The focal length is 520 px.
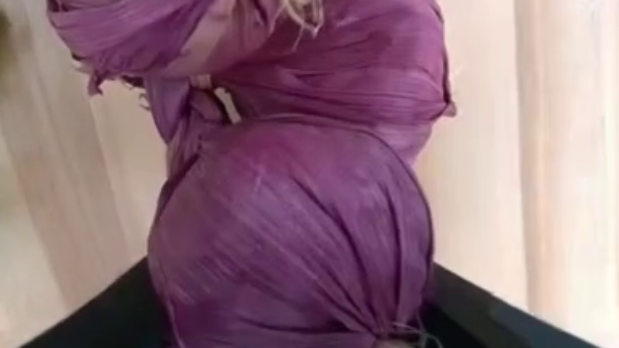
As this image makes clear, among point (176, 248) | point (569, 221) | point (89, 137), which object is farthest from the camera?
point (569, 221)

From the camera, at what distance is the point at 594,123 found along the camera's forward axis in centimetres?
15.9

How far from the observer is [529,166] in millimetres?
161

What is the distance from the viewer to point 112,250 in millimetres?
155

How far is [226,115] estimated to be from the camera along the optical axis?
3.70 inches

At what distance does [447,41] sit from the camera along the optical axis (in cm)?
14.8

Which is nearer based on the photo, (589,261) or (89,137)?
(89,137)

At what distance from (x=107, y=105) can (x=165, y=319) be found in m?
0.089

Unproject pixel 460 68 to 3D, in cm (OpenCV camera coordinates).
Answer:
(4.1, -2.9, 15.0)

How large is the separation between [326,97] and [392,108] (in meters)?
0.012

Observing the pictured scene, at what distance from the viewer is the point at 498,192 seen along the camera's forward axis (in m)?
0.163

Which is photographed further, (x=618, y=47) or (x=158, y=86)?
(x=618, y=47)

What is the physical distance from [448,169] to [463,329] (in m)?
0.093

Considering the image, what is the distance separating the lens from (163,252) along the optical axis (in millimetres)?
78

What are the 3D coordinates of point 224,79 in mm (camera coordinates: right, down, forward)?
(-15, -17, 92)

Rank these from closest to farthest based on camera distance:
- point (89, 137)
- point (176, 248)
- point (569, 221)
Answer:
point (176, 248)
point (89, 137)
point (569, 221)

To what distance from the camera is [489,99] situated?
0.154 m

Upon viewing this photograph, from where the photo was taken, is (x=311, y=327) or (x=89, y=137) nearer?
(x=311, y=327)

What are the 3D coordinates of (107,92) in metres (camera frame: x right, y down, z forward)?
(-0.058, -0.023, 0.142)

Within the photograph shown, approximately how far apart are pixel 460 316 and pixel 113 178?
110mm

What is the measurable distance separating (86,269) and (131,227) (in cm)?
2.1

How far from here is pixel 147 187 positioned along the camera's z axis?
5.94 inches

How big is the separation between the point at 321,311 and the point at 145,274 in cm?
2.8
